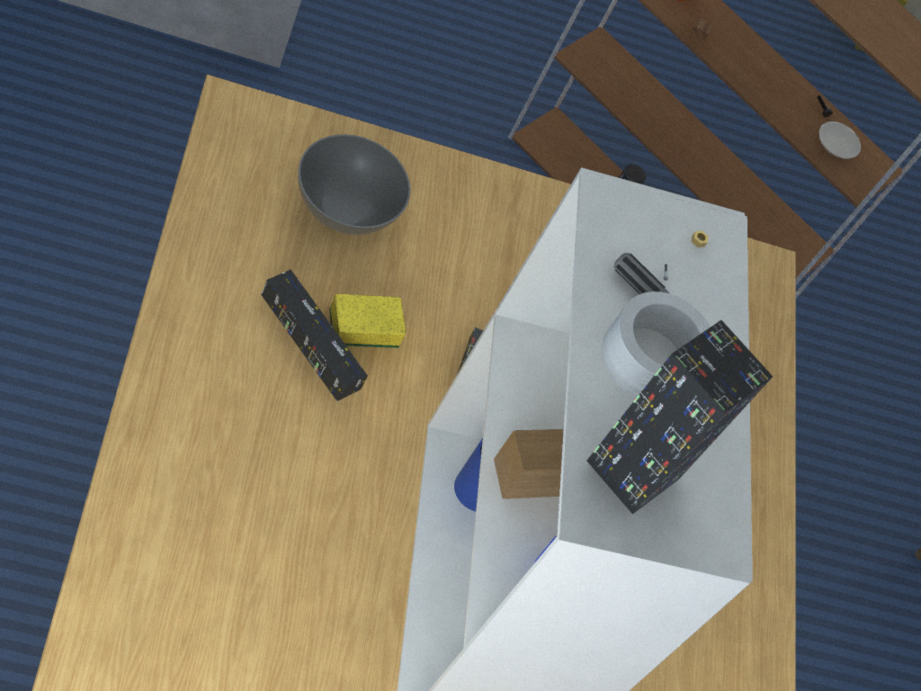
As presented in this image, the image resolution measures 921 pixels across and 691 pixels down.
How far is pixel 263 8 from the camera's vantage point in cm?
342.6

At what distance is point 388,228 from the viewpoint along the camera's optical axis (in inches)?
95.83

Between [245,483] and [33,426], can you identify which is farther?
[33,426]

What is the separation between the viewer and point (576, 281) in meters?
1.706

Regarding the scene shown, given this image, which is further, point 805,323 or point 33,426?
point 805,323

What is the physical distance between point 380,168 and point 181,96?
1.145m

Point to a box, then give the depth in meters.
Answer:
(678, 416), 1.455 meters

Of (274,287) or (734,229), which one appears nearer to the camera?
(734,229)

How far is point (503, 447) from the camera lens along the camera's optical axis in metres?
1.885

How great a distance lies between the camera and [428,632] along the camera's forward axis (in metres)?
2.101

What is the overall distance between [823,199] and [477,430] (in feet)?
6.188

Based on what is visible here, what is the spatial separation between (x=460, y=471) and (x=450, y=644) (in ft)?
0.843

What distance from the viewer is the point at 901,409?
360.9 cm

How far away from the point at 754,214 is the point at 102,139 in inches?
53.42

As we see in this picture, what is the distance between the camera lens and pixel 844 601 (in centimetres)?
329.3

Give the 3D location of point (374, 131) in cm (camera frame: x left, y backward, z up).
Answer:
(13.4, -252.5, 33.3)

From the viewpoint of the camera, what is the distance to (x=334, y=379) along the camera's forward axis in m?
2.229

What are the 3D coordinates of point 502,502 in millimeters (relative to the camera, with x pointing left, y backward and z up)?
(-49, -1887, -183)
